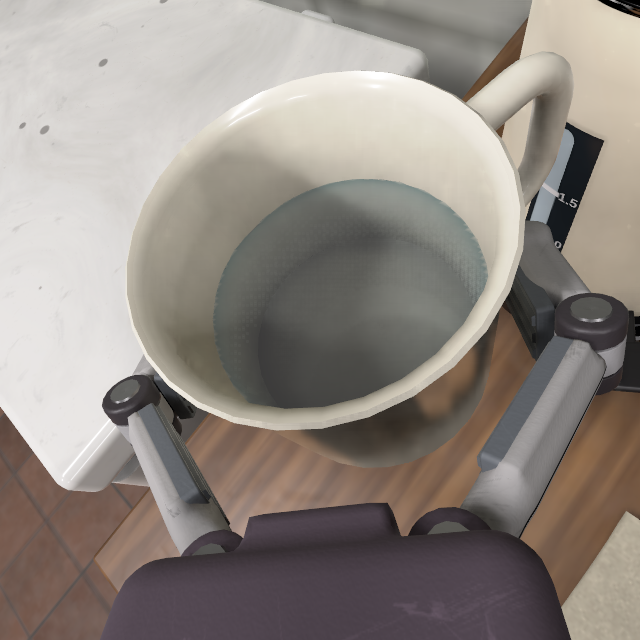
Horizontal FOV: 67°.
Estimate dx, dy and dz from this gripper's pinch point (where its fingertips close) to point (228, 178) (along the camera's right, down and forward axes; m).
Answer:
(-0.030, -0.029, -0.008)

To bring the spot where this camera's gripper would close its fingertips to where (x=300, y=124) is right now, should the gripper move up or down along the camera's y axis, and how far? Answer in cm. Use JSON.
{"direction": "up", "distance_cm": 4.1}

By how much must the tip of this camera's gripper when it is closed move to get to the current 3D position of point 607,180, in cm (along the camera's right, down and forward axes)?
(11.8, -5.4, 7.9)

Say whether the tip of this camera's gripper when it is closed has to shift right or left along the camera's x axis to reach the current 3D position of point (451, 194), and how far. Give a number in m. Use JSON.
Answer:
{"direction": "right", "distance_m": 0.025}

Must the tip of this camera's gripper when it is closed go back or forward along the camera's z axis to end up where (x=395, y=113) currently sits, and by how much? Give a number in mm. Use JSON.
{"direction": "back", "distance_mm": 22}

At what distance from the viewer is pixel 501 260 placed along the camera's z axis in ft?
0.266

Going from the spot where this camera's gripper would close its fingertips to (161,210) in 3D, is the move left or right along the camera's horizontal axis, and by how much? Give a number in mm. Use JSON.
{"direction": "left", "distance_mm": 43}

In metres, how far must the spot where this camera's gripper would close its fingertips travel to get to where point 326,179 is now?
0.034

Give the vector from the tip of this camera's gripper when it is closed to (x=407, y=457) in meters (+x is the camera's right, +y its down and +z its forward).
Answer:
(0.018, 0.046, 0.006)

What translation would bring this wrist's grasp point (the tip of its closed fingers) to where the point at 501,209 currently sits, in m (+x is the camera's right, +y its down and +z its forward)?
(0.025, -0.013, -0.043)

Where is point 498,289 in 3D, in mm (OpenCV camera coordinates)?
(29, -5, 78)

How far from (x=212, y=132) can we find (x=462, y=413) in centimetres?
9.4

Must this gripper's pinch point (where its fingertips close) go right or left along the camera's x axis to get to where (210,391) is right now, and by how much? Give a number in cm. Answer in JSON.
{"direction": "left", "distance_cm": 2.7}

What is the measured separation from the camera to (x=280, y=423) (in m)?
0.079

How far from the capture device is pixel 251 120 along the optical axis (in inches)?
4.42

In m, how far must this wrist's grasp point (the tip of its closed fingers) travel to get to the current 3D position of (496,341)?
0.239

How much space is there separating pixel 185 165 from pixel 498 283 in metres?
0.075

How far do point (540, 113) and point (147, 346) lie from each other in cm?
11.1

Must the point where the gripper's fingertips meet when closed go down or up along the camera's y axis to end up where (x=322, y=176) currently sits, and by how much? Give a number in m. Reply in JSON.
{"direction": "up", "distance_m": 0.033}

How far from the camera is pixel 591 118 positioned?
192mm
